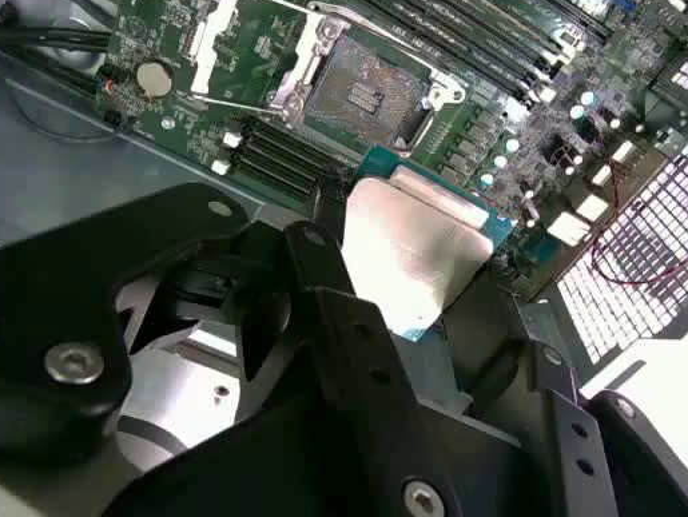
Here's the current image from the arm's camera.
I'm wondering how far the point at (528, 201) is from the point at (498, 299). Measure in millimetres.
235 millimetres

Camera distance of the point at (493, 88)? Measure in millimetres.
312 millimetres

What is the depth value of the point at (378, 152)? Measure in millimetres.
135 millimetres

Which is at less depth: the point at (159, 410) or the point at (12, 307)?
The point at (12, 307)

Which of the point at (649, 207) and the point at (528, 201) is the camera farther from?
The point at (528, 201)

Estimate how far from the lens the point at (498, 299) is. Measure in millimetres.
136 millimetres

